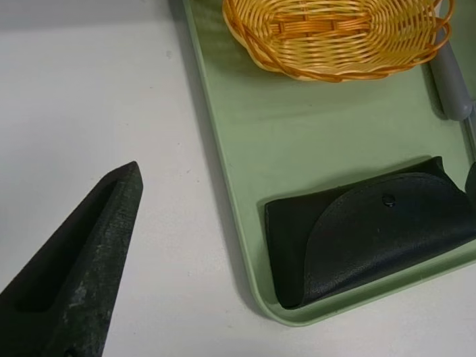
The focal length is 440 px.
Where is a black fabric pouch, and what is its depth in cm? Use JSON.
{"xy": [351, 233], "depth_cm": 28.6}
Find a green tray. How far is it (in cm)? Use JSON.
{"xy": [312, 137], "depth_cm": 32.5}
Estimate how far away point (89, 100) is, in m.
0.275
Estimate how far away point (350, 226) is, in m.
0.287
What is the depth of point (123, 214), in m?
0.108
